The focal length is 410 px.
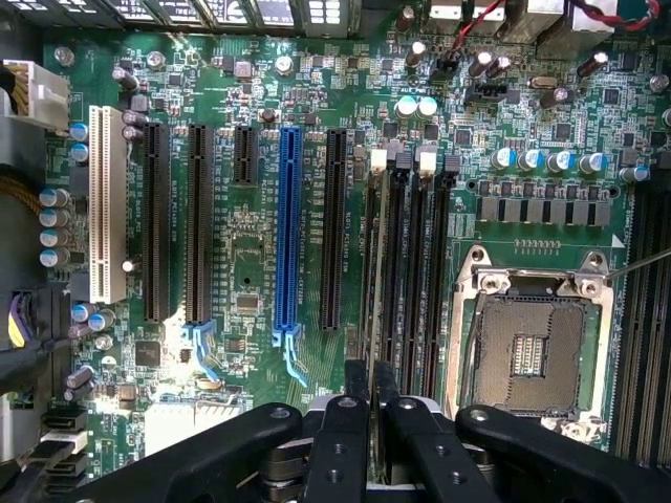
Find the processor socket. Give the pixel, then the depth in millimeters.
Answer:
[534,347], 194 millimeters

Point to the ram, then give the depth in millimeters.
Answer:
[372,272], 191 millimeters

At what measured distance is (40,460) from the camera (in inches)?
7.08

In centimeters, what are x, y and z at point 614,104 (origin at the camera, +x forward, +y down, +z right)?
(18.6, -6.9, 12.8)

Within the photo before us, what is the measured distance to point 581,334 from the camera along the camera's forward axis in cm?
19.3

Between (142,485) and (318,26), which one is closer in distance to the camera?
(142,485)

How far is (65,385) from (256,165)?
0.450 feet

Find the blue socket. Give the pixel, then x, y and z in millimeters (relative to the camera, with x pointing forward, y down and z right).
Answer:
(288, 232), at (186, -11, -21)

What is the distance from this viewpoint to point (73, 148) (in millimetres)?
179

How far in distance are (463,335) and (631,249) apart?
88mm

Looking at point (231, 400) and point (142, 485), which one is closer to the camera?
point (142, 485)

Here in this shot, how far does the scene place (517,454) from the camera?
0.297ft

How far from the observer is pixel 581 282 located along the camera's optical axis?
0.188 meters

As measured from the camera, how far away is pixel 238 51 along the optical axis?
185mm

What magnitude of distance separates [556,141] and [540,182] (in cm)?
2.0

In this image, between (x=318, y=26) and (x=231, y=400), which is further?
(x=231, y=400)

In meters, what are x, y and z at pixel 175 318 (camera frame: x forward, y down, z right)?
(0.194, 0.029, -0.075)

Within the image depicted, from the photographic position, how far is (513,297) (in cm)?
19.1

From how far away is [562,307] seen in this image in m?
0.192

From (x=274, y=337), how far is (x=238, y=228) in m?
0.053
